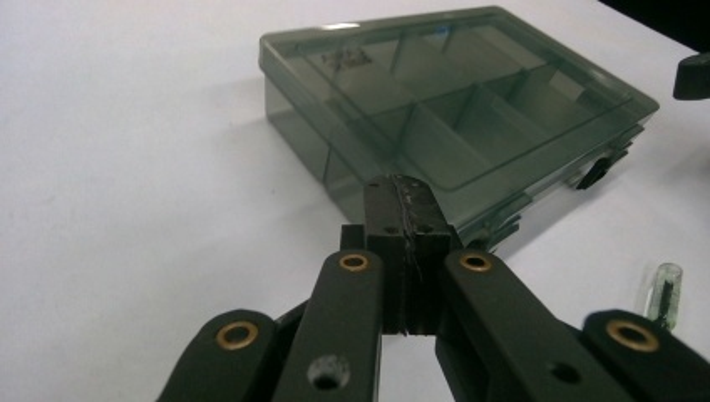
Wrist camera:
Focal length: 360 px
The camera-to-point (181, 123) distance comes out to 19 centimetres.
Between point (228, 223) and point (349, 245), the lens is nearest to point (349, 245).
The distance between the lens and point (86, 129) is 18 centimetres.
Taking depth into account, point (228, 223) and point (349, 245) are 9 centimetres apart.
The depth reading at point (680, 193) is 25 centimetres.
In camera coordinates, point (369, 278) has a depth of 7 centimetres.
